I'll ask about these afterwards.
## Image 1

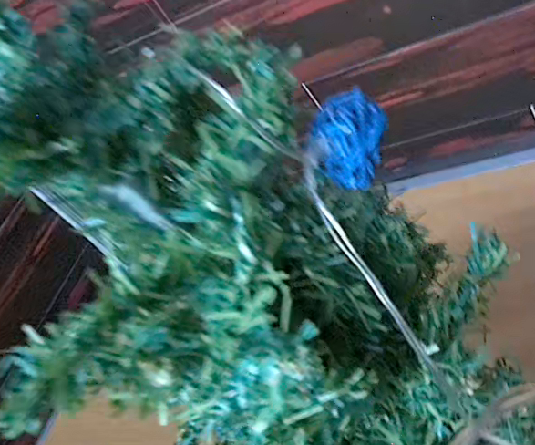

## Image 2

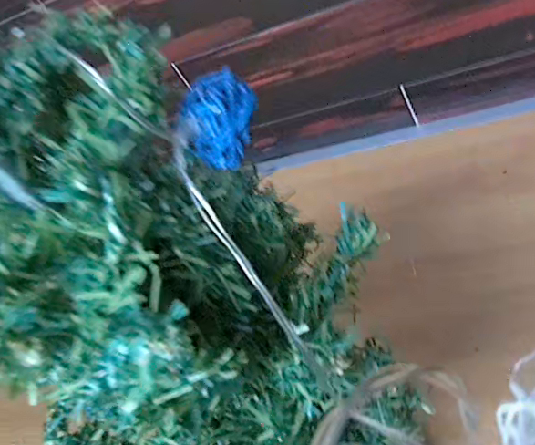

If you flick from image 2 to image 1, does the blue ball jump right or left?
Right

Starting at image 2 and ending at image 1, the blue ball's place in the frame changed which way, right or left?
Right

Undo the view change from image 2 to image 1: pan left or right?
Right

